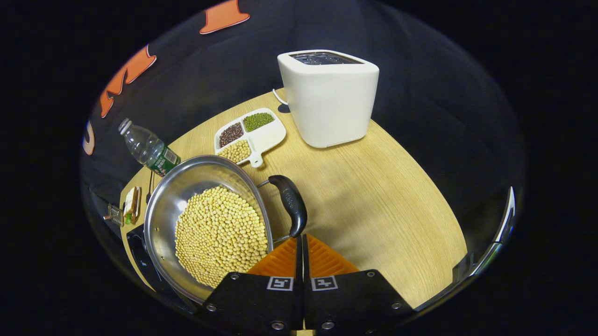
<question>Is the camera closer to the white divided dish at pixel column 252, row 135 than to the steel pot at pixel column 205, row 224? True or false?</question>
<answer>false</answer>
<question>Is the wooden worktop at pixel column 373, row 206 more in the foreground than the white boxy appliance at pixel column 329, row 95? True or false?</question>
<answer>false</answer>
<question>Tell me how far into the scene the spot at pixel column 266, row 246 sits, measured from the camera. (Unit: mm) Leave out the unit.</question>
<answer>168</answer>
